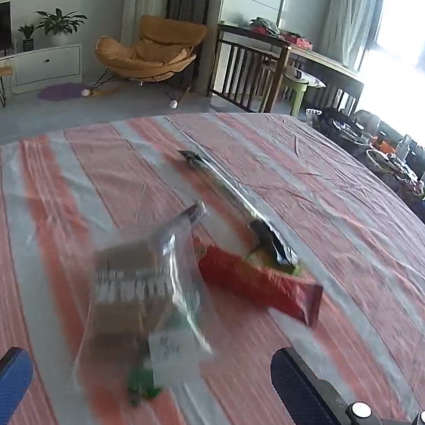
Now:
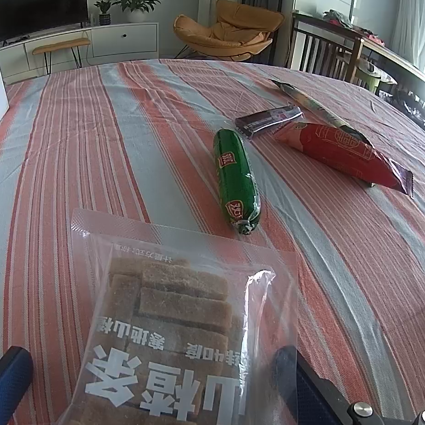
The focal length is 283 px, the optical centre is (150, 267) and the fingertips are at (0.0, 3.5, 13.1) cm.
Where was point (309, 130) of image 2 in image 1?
[208, 259]
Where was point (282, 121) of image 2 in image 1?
[184, 235]
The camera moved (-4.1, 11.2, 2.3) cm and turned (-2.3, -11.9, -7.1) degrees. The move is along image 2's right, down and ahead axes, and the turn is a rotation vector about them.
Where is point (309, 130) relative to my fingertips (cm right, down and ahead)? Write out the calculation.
Match in image 1: (208, 259)
Lens distortion: too large to triangulate
Estimated depth ≈ 19.5 cm
Right of the camera ≈ 13.7 cm
Down from the camera ≈ -11.9 cm
Offset = (right, down, depth) − fingertips = (13.7, -11.9, 19.5) − (0.0, 3.5, 13.1) = (13.7, -15.4, 6.4) cm
If I closed now, would that point be between the fingertips? no
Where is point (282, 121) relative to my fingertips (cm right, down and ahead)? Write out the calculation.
Match in image 1: (184, 235)
Lens distortion: too large to triangulate
Estimated depth ≈ 22.8 cm
Right of the camera ≈ 13.0 cm
Down from the camera ≈ -14.3 cm
Offset = (right, down, depth) − fingertips = (13.0, -14.3, 22.8) − (0.0, 3.5, 13.1) = (13.0, -17.8, 9.7) cm
If I closed now, would that point be between the fingertips? no
